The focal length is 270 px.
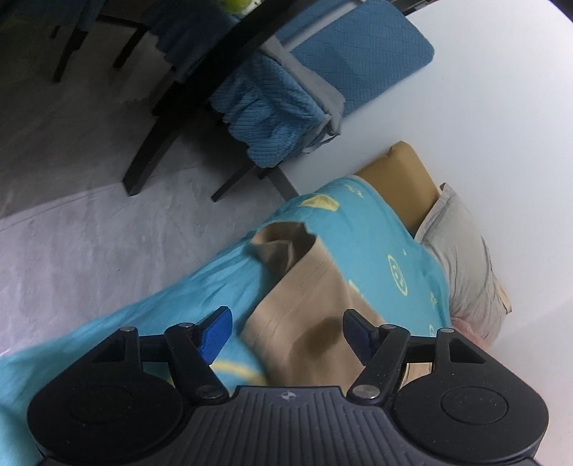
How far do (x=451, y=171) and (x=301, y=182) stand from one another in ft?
2.011

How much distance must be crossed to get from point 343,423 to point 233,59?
0.497 meters

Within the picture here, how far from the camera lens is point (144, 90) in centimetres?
75.7

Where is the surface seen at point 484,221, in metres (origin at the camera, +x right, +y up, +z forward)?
(0.772, 0.115, 0.851)

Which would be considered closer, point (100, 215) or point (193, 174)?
point (100, 215)

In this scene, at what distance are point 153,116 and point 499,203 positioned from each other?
4.353 feet

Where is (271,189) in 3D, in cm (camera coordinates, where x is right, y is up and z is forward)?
(-7.4, 26.1, 111.1)

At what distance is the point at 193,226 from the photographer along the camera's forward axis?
70.2cm

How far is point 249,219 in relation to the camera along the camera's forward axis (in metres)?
0.906

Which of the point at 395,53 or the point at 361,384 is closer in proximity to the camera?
the point at 361,384

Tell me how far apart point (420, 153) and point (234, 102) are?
682mm

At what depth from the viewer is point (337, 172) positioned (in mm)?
1013

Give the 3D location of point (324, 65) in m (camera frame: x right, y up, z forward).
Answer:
(0.134, 0.697, 0.823)

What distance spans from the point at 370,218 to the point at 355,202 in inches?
1.77

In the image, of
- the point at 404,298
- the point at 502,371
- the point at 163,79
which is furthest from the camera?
the point at 163,79

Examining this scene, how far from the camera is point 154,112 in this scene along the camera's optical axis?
75.0 centimetres

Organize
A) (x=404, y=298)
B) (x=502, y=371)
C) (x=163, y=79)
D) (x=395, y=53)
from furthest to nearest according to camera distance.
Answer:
(x=163, y=79) → (x=395, y=53) → (x=404, y=298) → (x=502, y=371)

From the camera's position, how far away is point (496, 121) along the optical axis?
2.287ft

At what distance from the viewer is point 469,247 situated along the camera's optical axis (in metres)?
0.747

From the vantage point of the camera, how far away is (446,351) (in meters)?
0.074

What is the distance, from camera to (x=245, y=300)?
17.4 centimetres

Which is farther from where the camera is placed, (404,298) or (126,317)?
(404,298)

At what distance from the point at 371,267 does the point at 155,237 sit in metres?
0.494
